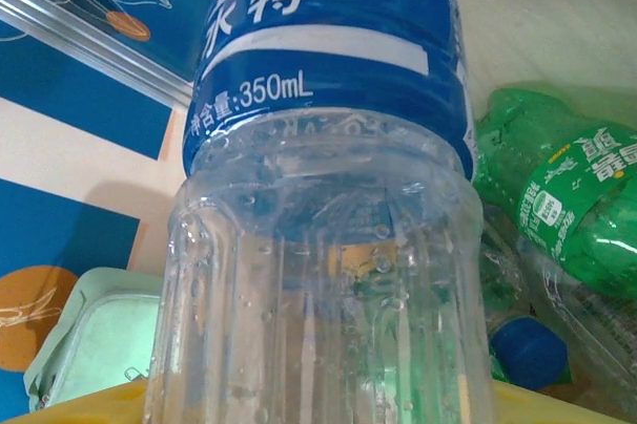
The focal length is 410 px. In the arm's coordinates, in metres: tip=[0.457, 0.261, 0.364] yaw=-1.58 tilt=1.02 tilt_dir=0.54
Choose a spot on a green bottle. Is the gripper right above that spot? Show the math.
Green bottle: at (571, 174)
Spot straight below the gripper: (483, 397)
Error right in the picture ≈ 0.048 m
Error up in the picture ≈ 0.082 m
Picture right, in the arm's axes = (cos(yaw), sin(yaw)) = (cos(-1.58), sin(-1.58)) = (-0.009, -1.000)
Picture up, in the arm's axes = (-sin(yaw), cos(yaw)) = (1.000, -0.009)
Move = error right × picture right + error up × picture up = 0.048 × (-0.009, -1.000) + 0.082 × (1.000, -0.009) = (0.082, -0.049) m
New position = tip + move = (0.457, 0.261) + (0.082, -0.049) = (0.539, 0.212) m
Distance to move = √(0.082² + (-0.049)²) = 0.096 m
Lined up (within 0.02 m)? 0.096 ≥ 0.02, so no
